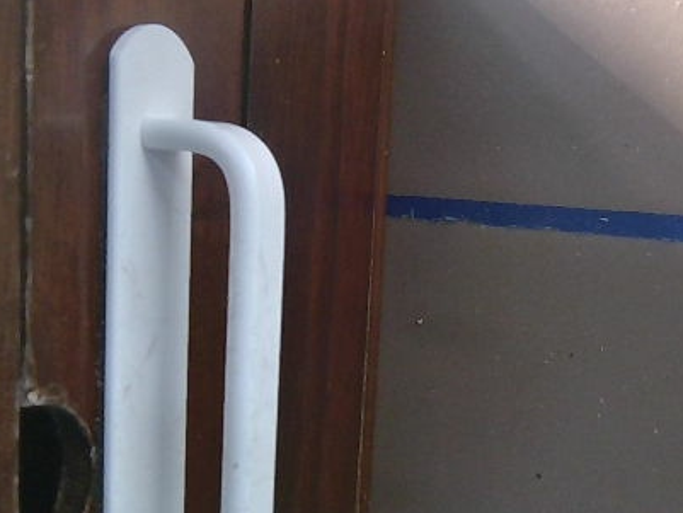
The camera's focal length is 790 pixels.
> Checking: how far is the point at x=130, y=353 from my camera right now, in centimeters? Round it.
18
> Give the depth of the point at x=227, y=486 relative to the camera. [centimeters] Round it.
18
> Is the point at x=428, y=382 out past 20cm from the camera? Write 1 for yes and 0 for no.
1
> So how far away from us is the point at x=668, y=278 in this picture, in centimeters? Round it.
29
